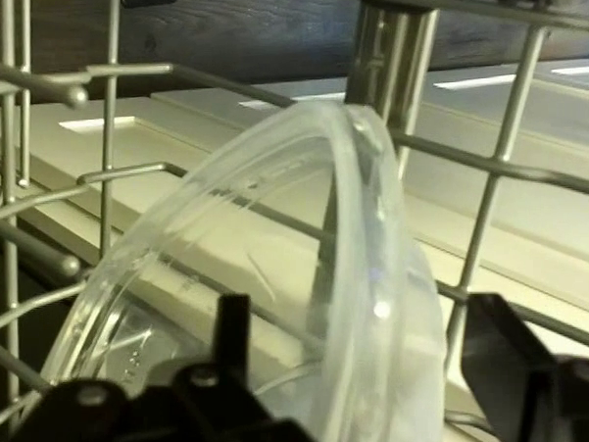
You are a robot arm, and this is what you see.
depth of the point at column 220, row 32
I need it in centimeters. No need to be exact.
It's roughly 103 centimeters from the lens.
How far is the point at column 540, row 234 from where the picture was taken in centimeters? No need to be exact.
Approximately 54 centimeters.
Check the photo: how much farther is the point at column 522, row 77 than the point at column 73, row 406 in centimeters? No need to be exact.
The point at column 522, row 77 sits 9 centimeters further back.
